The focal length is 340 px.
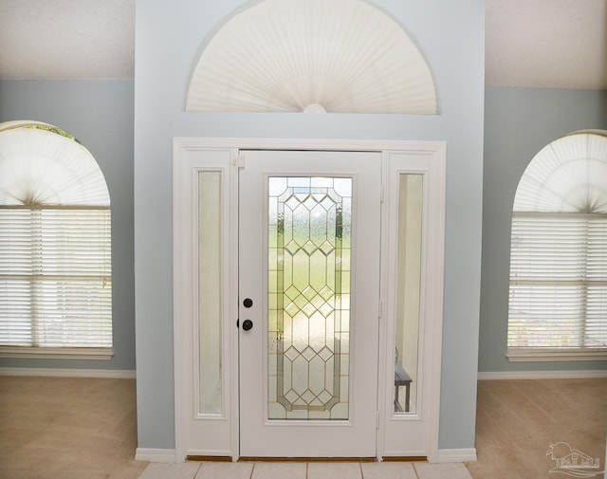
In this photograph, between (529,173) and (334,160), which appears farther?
(529,173)

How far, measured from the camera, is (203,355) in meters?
2.29

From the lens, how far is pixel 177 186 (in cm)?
223

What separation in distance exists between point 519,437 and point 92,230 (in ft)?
13.9

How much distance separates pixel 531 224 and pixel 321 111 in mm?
2649

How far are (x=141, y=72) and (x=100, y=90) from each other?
1449 mm

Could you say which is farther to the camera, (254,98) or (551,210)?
(551,210)

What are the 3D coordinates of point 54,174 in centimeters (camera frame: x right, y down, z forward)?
(-256, -67, 349)

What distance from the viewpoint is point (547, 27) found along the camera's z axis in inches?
105

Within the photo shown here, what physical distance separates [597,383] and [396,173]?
325 centimetres

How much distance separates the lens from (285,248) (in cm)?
227

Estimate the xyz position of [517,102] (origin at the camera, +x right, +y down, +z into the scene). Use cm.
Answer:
(211, -135, 336)

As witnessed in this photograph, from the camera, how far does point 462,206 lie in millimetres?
2270

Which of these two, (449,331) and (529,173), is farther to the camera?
(529,173)

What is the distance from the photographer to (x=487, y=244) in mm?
3436

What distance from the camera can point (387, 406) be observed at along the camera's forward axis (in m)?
2.28

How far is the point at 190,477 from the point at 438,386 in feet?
5.58

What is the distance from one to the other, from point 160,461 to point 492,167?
12.4 feet

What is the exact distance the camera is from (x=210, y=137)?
2230 mm

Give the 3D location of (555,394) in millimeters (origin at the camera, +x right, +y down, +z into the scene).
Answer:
(2386, 1465, 3225)

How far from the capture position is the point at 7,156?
11.4 ft
